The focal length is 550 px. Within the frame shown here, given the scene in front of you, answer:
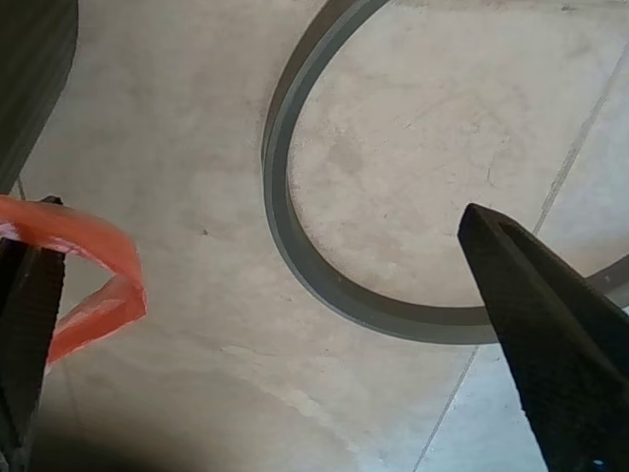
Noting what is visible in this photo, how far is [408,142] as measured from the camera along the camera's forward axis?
29.0cm

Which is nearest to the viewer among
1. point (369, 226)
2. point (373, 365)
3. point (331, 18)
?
point (331, 18)

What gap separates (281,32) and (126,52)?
0.074m

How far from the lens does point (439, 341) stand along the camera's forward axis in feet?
1.250

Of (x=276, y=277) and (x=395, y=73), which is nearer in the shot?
(x=395, y=73)

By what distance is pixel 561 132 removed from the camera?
29.3 cm

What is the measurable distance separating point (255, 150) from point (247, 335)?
151mm

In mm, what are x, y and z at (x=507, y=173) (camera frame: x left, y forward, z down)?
(-99, 307, -33)

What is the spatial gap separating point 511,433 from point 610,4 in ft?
1.126

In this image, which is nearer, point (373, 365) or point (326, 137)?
point (326, 137)

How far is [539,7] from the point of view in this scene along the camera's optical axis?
0.824 ft

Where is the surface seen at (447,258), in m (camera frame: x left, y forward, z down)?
(-0.078, 0.345, 0.013)

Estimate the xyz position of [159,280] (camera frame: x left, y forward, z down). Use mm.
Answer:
(102, 346, 29)

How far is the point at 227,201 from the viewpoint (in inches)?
12.25

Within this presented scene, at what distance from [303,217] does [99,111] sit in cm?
12.6

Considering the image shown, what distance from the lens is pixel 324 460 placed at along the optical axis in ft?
1.631

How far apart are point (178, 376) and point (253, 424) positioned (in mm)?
86

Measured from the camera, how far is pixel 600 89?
0.279 metres

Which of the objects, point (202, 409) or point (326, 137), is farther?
point (202, 409)

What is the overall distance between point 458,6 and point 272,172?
4.54 inches

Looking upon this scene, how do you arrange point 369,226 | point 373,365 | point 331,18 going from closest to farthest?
point 331,18 < point 369,226 < point 373,365

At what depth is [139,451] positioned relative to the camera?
1.574 feet

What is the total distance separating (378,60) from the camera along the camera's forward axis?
0.261 metres
